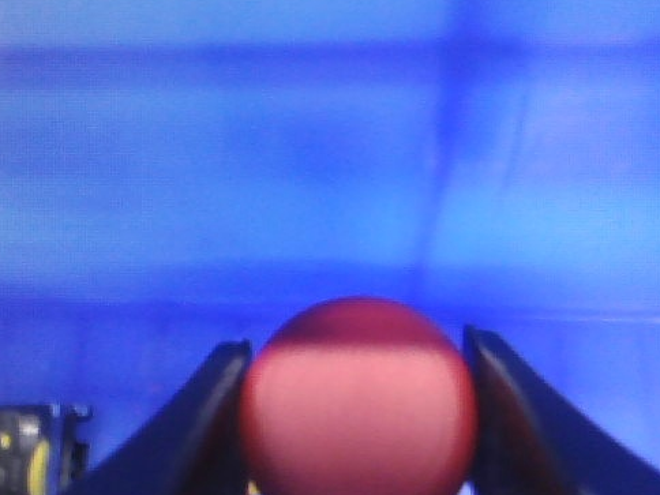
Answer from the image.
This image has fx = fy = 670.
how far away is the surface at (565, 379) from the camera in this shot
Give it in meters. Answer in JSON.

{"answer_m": 0.163}

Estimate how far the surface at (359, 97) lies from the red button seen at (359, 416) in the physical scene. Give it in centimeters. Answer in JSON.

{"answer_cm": 4.6}

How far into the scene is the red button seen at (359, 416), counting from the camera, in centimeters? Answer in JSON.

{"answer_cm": 9.8}

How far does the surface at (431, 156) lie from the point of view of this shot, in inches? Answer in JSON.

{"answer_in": 3.6}

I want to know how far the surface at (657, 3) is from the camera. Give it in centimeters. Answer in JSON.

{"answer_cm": 6.4}

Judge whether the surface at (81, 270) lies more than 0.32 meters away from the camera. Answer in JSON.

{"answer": false}

